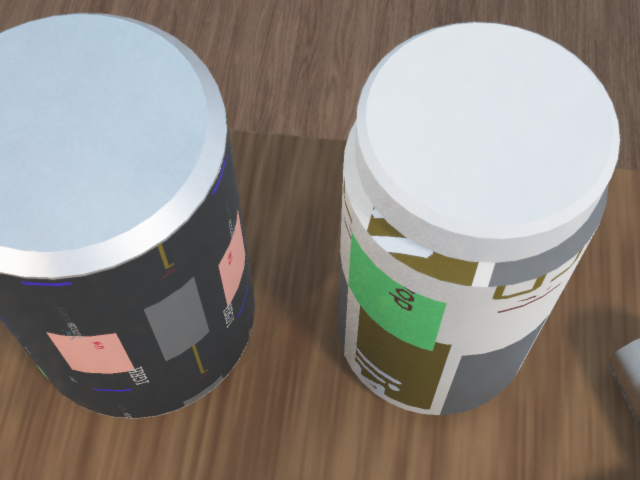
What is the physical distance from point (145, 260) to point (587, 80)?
0.347 feet

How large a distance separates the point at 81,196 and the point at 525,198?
96 millimetres

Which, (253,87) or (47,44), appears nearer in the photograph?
(47,44)

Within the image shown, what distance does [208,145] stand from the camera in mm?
209

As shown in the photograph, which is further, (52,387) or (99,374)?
(52,387)

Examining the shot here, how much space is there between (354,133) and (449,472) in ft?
0.394

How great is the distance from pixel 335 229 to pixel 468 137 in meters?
0.130

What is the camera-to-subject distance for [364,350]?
267 millimetres

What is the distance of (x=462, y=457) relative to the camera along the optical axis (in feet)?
0.936

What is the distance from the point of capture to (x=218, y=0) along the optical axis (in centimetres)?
124.1

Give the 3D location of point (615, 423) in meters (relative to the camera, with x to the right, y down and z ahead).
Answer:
(0.093, 0.058, 0.290)

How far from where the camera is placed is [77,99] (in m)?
0.214

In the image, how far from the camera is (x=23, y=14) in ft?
4.034

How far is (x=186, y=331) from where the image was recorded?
0.804 ft

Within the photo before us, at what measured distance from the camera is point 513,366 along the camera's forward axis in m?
0.267

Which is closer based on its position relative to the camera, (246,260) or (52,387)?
(246,260)

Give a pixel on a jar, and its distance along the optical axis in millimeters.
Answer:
(466, 209), 189 millimeters

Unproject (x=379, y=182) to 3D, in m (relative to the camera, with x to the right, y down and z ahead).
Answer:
(0.013, -0.012, 0.194)
